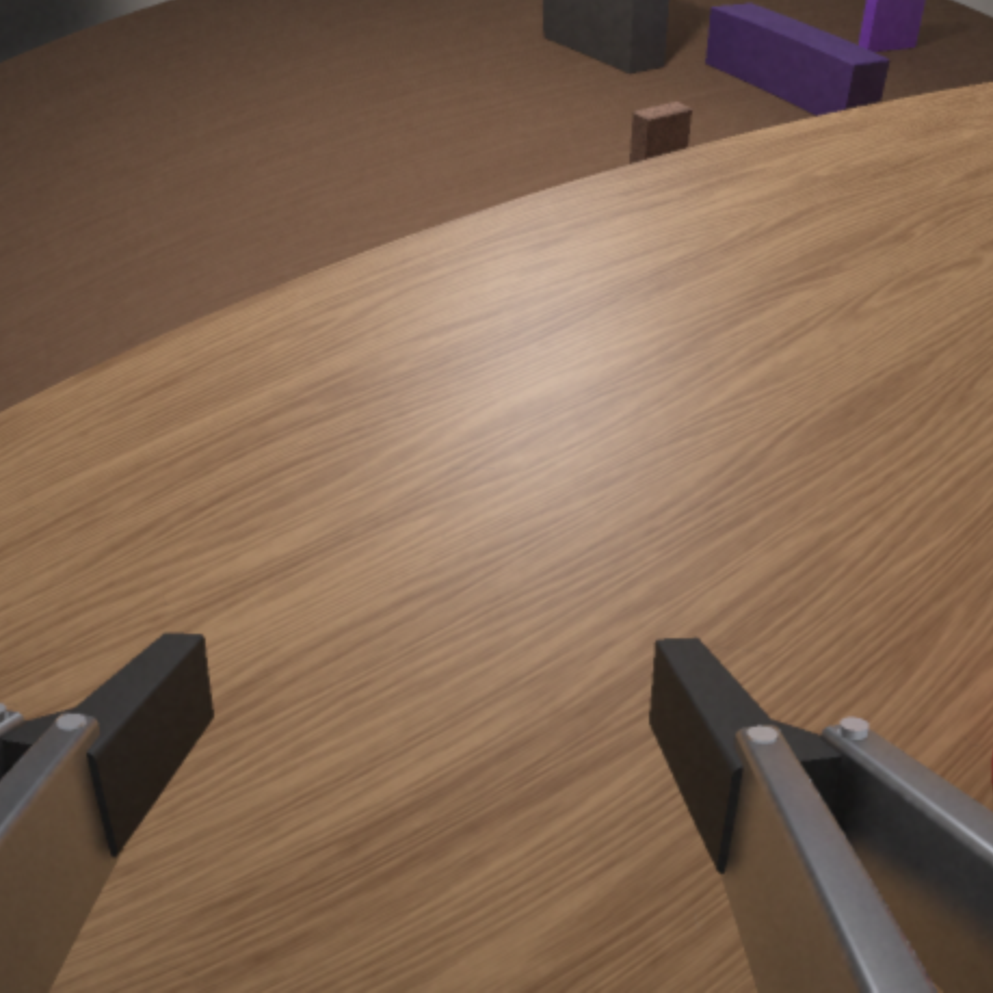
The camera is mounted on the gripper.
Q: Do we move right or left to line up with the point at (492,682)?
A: right
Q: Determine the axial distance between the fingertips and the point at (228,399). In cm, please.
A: 15.0
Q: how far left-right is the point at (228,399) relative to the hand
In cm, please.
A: left by 8.7
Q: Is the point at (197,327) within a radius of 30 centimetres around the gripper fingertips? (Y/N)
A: Y
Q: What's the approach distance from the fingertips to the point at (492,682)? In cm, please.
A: 5.7
